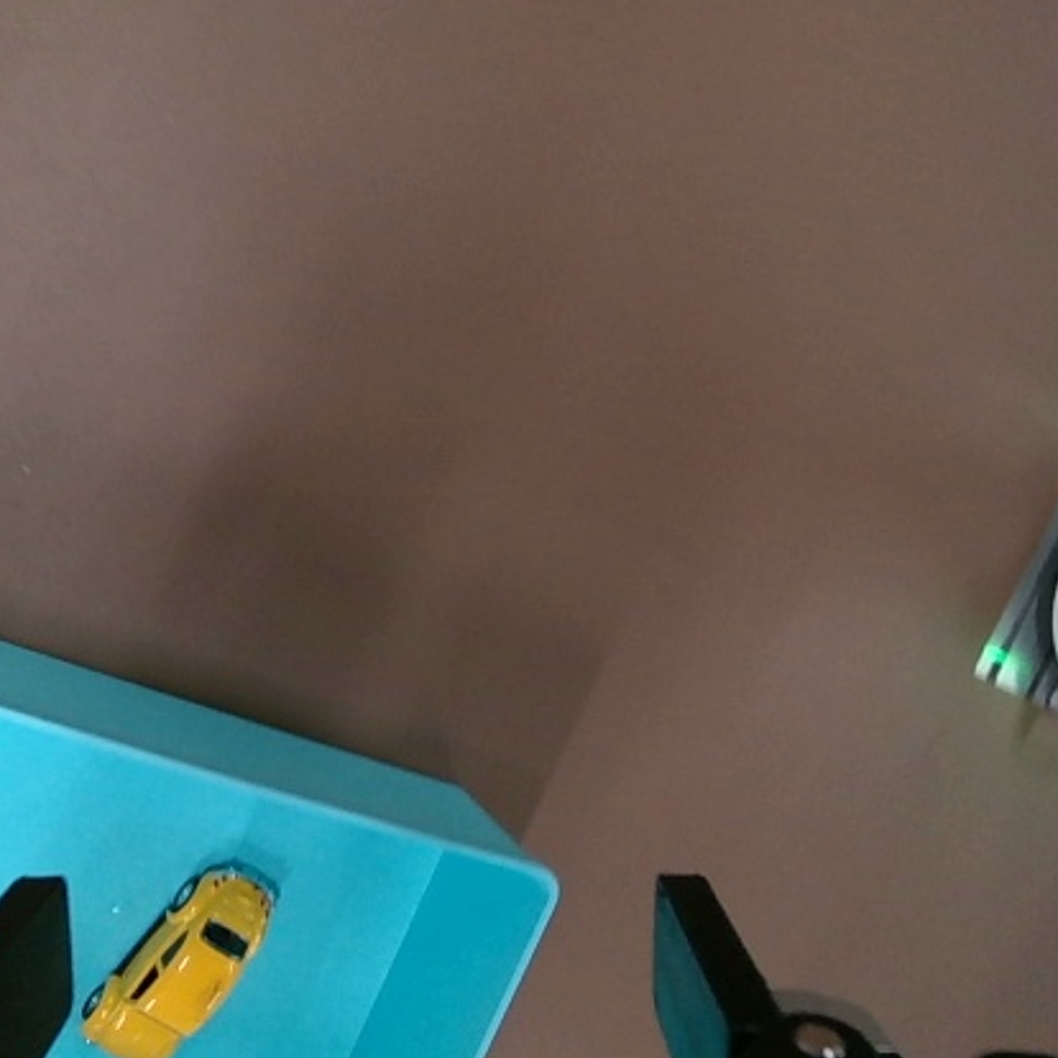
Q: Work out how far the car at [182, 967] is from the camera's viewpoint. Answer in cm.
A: 46.1 cm
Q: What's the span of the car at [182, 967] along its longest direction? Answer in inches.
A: 4.0 in
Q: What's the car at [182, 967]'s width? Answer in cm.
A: 4.8 cm
